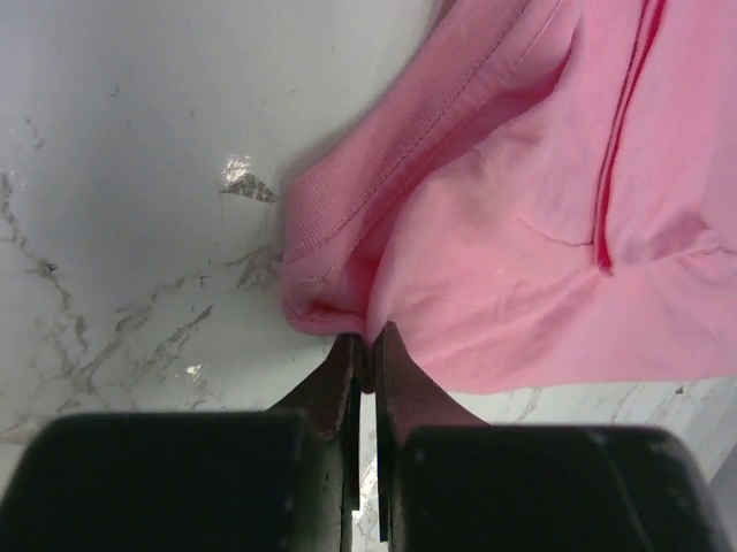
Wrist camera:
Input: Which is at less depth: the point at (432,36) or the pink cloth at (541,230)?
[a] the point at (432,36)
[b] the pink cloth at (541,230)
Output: a
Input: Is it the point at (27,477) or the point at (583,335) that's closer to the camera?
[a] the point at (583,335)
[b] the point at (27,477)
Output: b
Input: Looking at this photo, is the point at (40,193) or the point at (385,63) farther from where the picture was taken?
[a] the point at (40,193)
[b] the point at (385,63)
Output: b
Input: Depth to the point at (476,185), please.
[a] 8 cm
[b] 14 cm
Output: b
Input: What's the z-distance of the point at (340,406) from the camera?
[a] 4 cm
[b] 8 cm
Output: b
